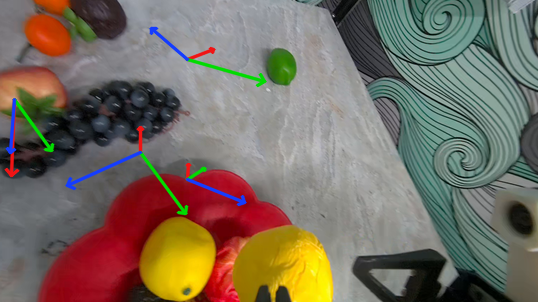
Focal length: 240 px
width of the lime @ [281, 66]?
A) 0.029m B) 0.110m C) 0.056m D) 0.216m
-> C
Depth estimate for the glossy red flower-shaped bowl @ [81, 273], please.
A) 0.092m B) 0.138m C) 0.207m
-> C
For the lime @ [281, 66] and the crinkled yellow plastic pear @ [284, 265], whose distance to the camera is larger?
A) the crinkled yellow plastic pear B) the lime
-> B
